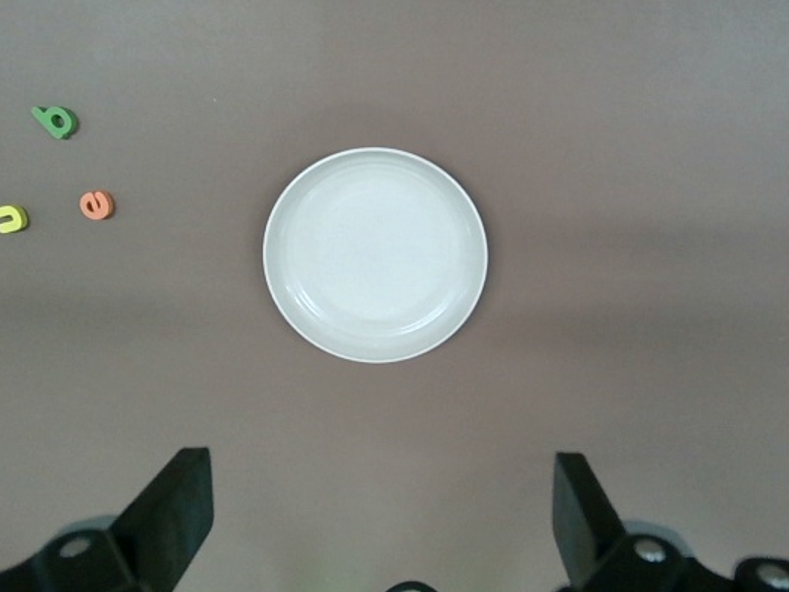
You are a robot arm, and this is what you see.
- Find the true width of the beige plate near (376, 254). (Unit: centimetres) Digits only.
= 20.1
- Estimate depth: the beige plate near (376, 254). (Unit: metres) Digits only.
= 0.536
